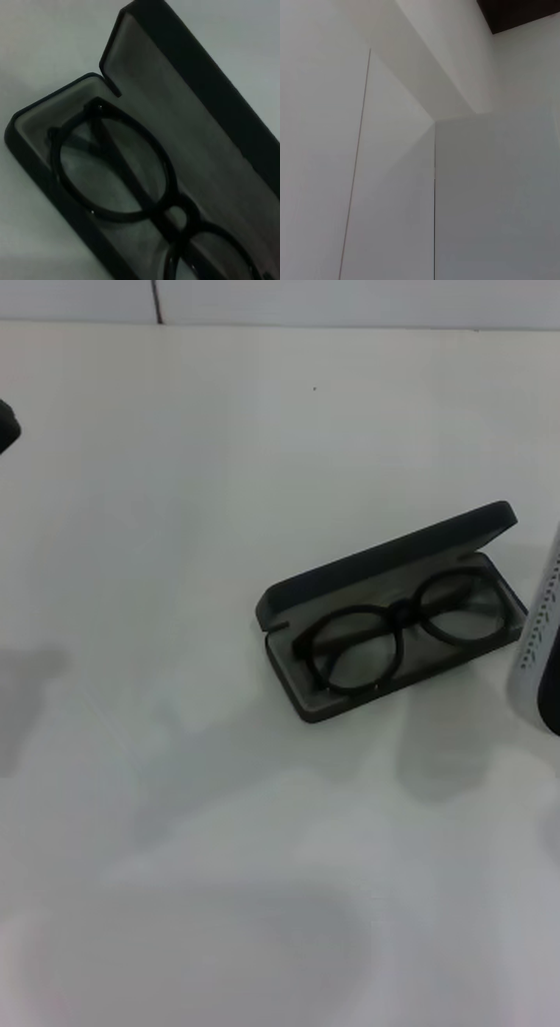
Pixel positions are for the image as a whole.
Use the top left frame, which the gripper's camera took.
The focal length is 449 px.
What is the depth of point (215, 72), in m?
0.172
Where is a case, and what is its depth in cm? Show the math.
Position in the image: (221, 142)
Edges: (104, 265), (270, 131)
Span in the image = √((270 − 104)² + (265 − 131)²) = 213 px
Real span ≈ 9.4 cm
Depth = focal length × real span ÷ span in the image = 449 × 9.4 ÷ 213 = 19.8 cm
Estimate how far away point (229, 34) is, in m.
0.325
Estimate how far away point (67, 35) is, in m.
0.253
